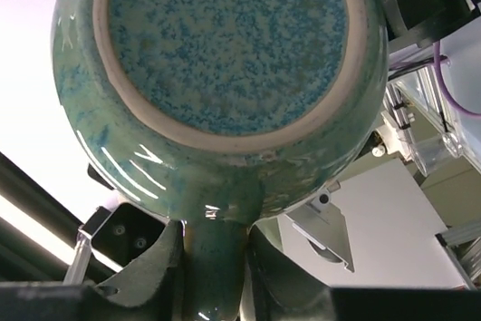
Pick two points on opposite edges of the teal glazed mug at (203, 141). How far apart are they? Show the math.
Physical span ≈ 7.7 cm
Opposite edges: (79, 141), (364, 141)
Apparent span = 364 − 79 = 285 px
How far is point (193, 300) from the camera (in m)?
0.104
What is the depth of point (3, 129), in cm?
77.7
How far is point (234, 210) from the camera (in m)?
0.091
